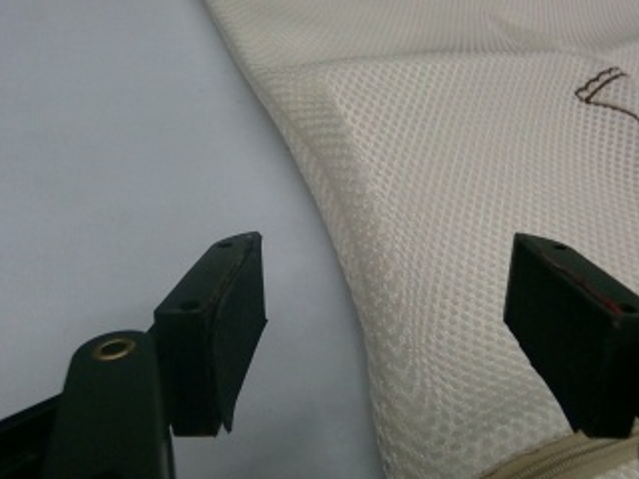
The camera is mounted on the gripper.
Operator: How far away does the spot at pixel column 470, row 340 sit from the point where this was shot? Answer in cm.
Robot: 14 cm
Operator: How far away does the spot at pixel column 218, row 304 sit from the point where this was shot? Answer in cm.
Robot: 7 cm
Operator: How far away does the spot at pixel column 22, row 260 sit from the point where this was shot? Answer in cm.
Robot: 15 cm
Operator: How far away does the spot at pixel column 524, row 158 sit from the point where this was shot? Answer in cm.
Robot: 20 cm
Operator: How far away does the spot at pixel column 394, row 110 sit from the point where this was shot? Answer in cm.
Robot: 19 cm
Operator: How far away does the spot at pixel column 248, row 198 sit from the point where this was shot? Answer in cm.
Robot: 18 cm
